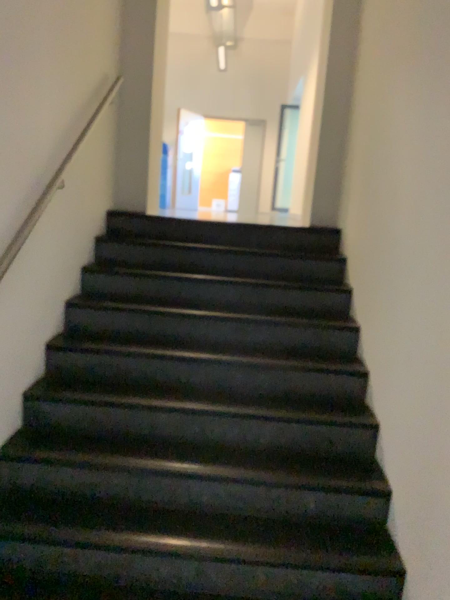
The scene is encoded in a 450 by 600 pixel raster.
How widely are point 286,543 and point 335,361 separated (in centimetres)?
104

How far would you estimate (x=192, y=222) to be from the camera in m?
3.59

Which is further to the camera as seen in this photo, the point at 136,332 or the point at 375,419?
the point at 136,332

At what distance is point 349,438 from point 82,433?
4.06ft

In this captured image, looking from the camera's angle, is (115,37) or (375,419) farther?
(115,37)

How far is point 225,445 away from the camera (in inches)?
91.9

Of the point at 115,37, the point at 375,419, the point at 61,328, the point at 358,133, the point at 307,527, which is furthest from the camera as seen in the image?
the point at 115,37

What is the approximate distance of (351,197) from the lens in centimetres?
322

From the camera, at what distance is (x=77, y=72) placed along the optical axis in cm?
270

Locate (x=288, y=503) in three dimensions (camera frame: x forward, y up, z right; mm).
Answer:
(2117, -883, 269)

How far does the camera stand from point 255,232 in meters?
3.57

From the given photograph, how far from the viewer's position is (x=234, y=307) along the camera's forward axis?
9.98ft

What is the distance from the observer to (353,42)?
11.7 ft

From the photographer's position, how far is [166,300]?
9.95ft

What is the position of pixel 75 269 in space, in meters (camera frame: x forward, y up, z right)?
(2.96, 0.14, -0.87)

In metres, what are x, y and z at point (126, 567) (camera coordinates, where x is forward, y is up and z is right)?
(1.90, -1.03, -0.37)

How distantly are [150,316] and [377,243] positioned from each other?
1.31 meters

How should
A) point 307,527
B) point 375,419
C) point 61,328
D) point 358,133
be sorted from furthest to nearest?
point 358,133 → point 61,328 → point 375,419 → point 307,527

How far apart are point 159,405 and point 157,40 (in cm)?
291

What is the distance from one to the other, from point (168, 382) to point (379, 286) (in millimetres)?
1146

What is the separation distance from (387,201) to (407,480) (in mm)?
1280

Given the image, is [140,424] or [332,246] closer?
[140,424]

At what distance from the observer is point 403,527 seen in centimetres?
187
